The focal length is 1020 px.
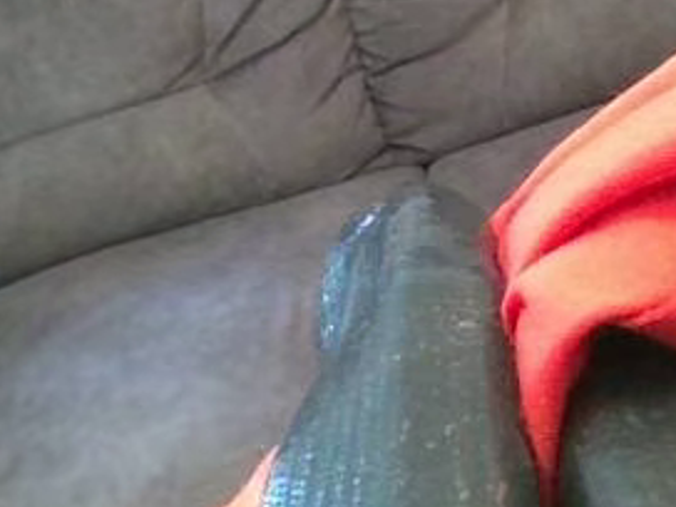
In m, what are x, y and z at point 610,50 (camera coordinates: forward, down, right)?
(0.849, -0.177, 0.238)

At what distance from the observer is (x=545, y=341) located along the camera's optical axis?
0.203ft

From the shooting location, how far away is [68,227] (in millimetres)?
971

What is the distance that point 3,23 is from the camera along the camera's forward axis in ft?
3.08

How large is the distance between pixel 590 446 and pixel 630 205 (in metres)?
0.02

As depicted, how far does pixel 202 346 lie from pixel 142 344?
0.190 ft

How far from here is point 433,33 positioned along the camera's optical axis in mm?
890

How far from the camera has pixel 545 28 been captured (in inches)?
33.78

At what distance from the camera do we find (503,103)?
2.914 ft

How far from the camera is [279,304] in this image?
2.530ft

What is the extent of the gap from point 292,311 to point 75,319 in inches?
8.24

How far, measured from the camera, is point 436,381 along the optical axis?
5.9 centimetres

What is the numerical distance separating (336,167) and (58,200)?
262 mm

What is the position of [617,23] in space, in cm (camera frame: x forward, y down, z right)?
(84.1, -19.9, 24.3)

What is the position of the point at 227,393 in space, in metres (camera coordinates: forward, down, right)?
(0.692, 0.092, -0.072)

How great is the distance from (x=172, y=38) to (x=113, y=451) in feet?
1.33

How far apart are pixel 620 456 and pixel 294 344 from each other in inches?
26.21

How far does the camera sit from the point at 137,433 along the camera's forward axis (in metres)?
0.69

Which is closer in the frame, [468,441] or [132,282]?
[468,441]
